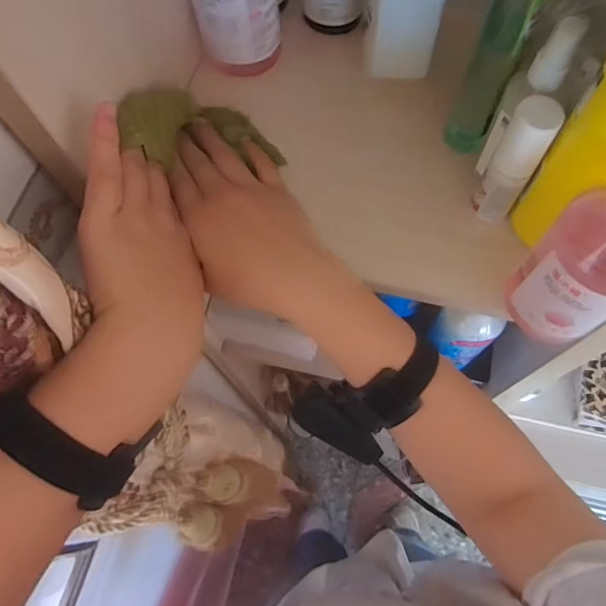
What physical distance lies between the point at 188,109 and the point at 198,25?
0.086m

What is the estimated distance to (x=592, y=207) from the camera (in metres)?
0.253

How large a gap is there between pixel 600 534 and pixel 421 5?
378 mm

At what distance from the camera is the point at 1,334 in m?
0.222

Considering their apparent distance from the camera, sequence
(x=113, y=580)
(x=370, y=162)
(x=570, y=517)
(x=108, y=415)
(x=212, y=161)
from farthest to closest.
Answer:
(x=113, y=580), (x=370, y=162), (x=212, y=161), (x=570, y=517), (x=108, y=415)

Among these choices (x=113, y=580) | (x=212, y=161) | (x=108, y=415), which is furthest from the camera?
(x=113, y=580)

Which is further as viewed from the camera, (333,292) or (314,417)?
(314,417)

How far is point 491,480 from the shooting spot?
325 mm

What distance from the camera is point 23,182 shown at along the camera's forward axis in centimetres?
32.3

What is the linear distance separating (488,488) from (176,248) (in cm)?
25.9

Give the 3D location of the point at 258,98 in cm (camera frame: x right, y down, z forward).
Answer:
(-3.7, -18.2, 44.7)

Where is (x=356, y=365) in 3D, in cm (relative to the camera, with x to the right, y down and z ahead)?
(3.7, 4.1, 32.4)

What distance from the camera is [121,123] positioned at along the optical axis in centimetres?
32.3

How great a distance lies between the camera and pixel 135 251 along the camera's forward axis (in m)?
0.285

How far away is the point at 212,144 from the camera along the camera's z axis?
386 mm

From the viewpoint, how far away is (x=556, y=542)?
0.301m

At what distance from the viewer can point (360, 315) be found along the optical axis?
32.5 cm

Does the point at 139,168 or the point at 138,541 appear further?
the point at 138,541

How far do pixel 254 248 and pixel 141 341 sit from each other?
97mm

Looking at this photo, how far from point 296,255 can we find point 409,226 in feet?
0.369

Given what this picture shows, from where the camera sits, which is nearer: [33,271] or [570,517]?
[33,271]

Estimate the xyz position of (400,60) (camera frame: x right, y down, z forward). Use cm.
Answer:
(8.0, -19.3, 38.9)

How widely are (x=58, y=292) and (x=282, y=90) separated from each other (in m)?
0.300
